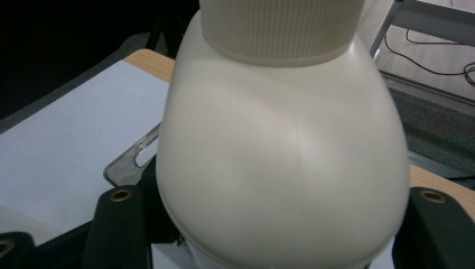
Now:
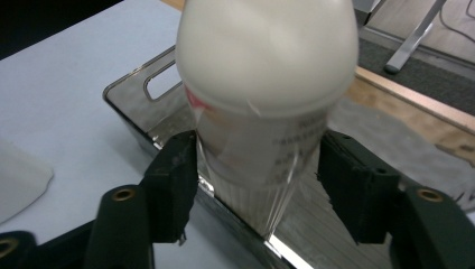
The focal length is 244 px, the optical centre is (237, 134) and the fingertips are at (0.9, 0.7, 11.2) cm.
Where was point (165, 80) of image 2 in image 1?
[149, 151]
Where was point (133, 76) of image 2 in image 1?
[125, 156]
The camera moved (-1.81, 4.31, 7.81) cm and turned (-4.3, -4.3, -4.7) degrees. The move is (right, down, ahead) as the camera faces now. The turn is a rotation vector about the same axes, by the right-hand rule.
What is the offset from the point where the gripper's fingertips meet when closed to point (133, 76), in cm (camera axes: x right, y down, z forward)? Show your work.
Match in image 1: (125, 156)
Lens distortion: small
With the camera's turn undone = (125, 156) rotated by (4.3, 4.3, 4.7) degrees = (146, 129)
Shift in y = 129 - 76 = 53 px
Pixels from centre = 129 - 134 = -5 px
Depth = (focal length * move down - pixels from centre * move ahead) / shift = (244 * 4.31 - (-5) * 7.81) / 53 = (1051.64 - (-39.05)) / 53 = 1090.69 / 53 = 20.6 cm
Right of the camera = (x - centre x) * depth / focal length = (133 - 237) * 20.6 / 244 = -8.8 cm
Down from the camera = (y - centre y) * depth / focal length = (76 - 134) * 20.6 / 244 = -4.9 cm
From the fingertips = (right, down, depth) - fingertips = (-8.8, -4.9, 20.6) - (0.9, 0.7, 11.2) = (-9.7, -5.6, 9.4) cm
Between the fingers? no
